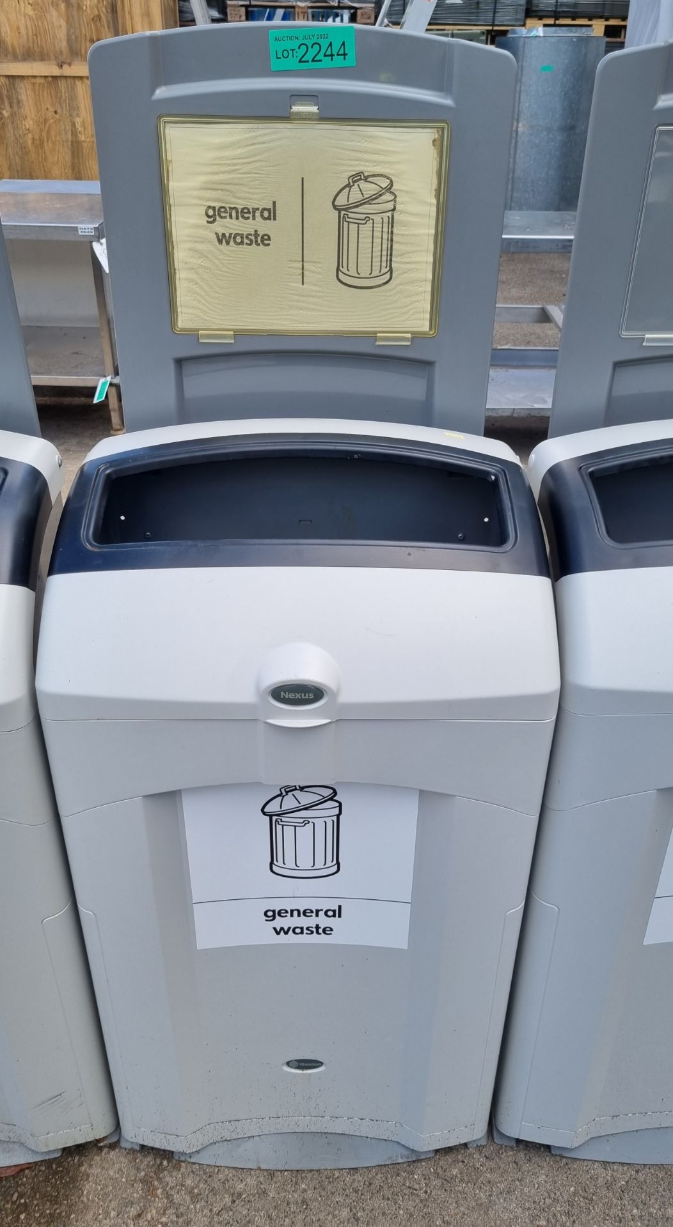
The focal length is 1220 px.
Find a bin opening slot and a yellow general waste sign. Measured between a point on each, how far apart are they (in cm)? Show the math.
Bin opening slot: pixel (305, 500), depth: about 150.7 cm
Yellow general waste sign: pixel (305, 225), depth: about 139.9 cm
Gap in the image plane: about 30.7 cm
Depth gap = 150.7 - 139.9 = 10.8 cm
Straight-line distance = sqrt(gap in the image plane^2 + depth gap^2) = sqrt(30.7^2 + 10.8^2) = 32.5 cm
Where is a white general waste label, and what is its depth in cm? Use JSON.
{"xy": [300, 863], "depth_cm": 137.7}
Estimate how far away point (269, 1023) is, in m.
1.513
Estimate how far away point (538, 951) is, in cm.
145.6
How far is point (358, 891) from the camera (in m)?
1.393
